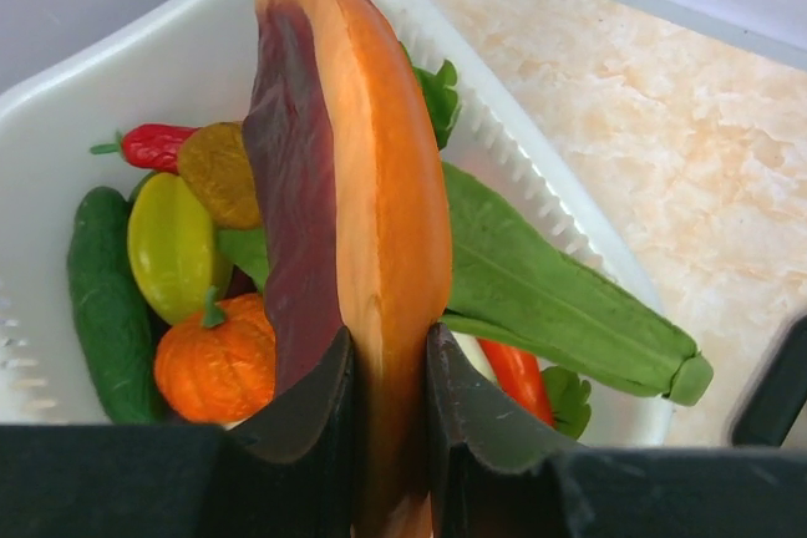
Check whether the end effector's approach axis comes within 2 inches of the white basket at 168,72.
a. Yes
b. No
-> b.
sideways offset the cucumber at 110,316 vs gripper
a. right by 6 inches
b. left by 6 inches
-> b.
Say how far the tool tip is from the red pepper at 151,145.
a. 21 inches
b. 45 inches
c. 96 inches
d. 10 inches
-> d.
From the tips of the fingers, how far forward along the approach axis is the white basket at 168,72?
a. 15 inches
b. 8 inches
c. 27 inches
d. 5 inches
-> b.
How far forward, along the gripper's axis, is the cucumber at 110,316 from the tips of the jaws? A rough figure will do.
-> 4 inches.
